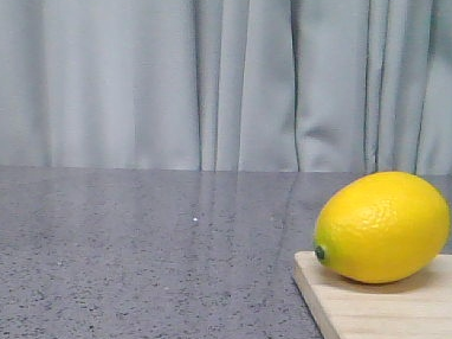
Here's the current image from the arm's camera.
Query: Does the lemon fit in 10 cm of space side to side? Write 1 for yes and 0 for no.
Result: 1
